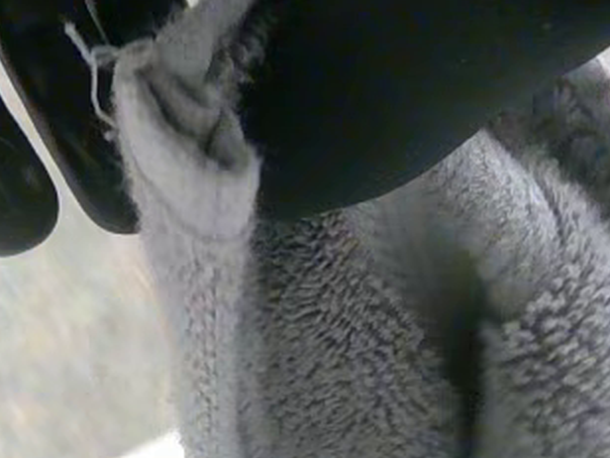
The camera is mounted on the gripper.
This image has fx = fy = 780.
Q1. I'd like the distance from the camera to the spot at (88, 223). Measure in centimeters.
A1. Roughly 55.7 cm from the viewpoint.

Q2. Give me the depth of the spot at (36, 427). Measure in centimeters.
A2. Maybe 54.7 cm.

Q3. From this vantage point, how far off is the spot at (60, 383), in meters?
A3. It's 0.553 m away.

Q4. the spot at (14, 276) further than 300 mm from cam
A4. yes

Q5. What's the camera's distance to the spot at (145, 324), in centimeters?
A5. Looks like 57.7 cm.

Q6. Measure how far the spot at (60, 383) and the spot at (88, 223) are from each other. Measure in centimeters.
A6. I get 12.0 cm.

